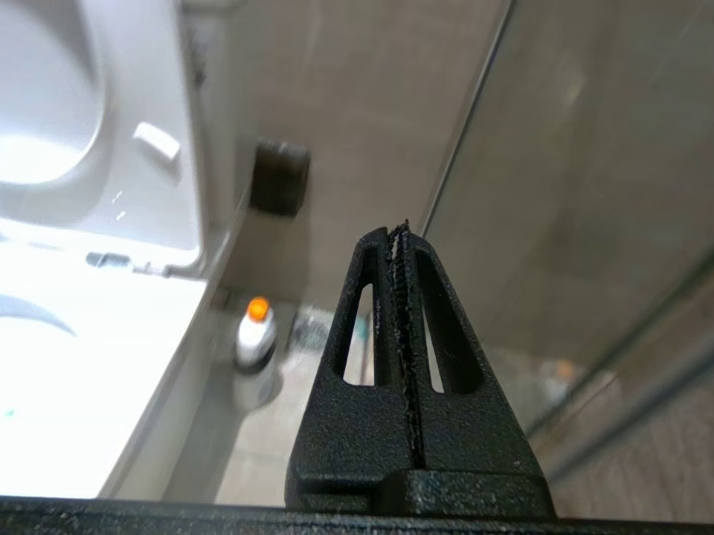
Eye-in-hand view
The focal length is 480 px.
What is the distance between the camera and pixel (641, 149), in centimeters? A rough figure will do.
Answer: 76
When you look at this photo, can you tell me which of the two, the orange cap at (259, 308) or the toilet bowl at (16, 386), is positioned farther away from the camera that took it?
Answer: orange cap
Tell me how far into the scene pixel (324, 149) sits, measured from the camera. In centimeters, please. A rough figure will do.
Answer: 81
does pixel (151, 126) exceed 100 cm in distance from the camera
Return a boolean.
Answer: false
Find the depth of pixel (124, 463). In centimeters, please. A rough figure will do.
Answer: 45
